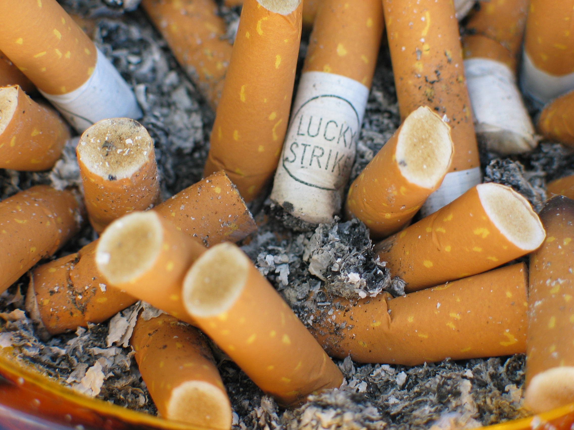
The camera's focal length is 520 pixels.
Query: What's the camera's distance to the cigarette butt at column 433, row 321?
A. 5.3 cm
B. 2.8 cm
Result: A
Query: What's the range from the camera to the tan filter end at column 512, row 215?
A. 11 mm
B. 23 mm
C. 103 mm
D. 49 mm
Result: D
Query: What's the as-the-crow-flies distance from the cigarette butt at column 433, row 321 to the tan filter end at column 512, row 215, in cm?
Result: 1.3 cm.
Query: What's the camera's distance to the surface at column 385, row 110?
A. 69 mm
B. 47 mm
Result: A
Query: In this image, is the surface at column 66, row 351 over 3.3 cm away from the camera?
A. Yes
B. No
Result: A
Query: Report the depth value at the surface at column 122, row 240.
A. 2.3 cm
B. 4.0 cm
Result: B
